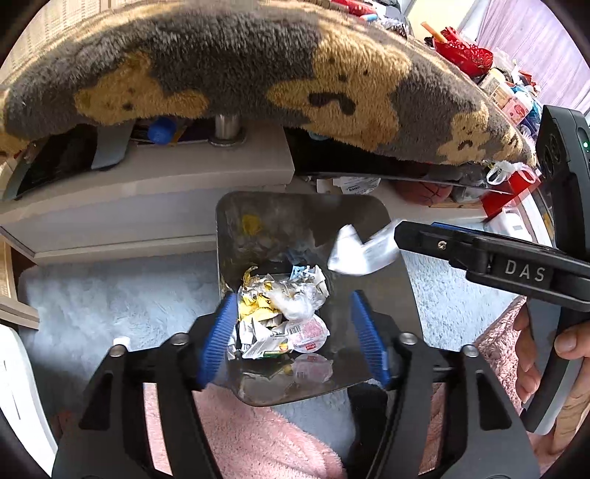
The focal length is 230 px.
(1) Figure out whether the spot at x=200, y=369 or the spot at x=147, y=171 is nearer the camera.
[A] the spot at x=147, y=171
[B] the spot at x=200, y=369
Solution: [B]
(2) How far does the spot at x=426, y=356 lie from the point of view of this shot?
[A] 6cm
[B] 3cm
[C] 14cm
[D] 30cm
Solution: [A]
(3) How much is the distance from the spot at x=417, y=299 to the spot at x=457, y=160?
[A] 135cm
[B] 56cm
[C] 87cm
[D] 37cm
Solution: [D]
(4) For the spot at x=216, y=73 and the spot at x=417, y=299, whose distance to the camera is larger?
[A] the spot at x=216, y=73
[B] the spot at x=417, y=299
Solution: [B]
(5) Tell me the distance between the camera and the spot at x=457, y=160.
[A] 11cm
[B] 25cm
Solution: [B]
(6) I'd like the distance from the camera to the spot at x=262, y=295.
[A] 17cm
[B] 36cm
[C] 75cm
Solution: [B]
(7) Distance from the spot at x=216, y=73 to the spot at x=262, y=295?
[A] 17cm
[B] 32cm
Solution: [B]
